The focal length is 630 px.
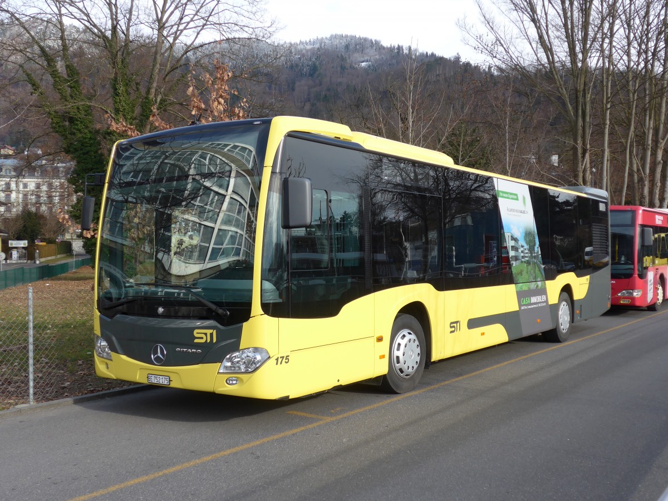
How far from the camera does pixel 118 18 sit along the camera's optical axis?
25031mm

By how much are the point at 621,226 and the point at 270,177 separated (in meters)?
14.7

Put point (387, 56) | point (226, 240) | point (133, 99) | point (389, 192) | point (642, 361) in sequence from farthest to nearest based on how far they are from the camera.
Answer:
point (387, 56) > point (133, 99) > point (642, 361) > point (389, 192) > point (226, 240)

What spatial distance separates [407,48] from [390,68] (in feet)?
31.6

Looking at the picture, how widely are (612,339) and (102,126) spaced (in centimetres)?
2224

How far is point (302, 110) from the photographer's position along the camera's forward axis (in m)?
30.9

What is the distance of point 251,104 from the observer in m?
21.7

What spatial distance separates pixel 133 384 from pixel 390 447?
422 cm

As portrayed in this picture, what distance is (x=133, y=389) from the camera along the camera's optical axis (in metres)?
8.27

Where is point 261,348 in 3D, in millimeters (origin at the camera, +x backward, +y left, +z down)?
(-6035, 695, 935)

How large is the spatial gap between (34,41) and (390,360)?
21.0m

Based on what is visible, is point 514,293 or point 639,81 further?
point 639,81

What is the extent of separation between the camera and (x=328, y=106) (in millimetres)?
28516

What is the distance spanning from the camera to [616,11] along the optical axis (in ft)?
74.8

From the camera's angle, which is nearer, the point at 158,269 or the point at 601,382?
the point at 158,269

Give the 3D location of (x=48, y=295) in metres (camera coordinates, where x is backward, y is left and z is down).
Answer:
(-26.66, 12.08, 1.89)

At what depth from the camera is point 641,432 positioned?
6.30 meters

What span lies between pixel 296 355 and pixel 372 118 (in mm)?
16721

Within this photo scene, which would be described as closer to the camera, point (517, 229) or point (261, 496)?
point (261, 496)

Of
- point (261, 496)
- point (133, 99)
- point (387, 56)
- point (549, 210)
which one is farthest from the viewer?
point (387, 56)

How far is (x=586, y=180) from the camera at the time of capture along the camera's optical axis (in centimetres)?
2606

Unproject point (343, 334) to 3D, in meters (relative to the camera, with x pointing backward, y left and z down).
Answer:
(-6.90, -0.11, 0.92)

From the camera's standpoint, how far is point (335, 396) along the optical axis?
799 cm
